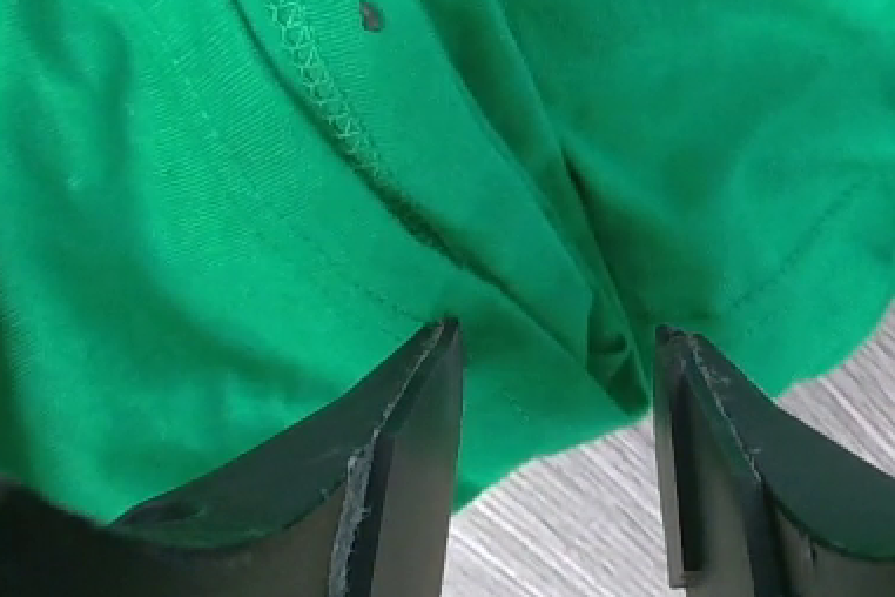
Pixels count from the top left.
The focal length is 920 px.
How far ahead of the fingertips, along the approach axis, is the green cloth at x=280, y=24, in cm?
~1.7 centimetres.
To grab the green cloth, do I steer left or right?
Left.
